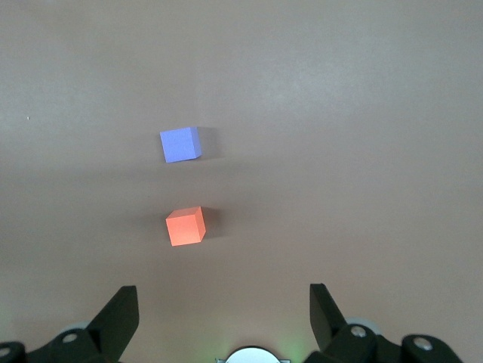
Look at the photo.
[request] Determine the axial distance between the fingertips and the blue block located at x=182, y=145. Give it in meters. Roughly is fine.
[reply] 0.41 meters
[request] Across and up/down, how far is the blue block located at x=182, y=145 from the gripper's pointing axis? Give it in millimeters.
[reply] left: 102 millimeters / up: 84 millimeters
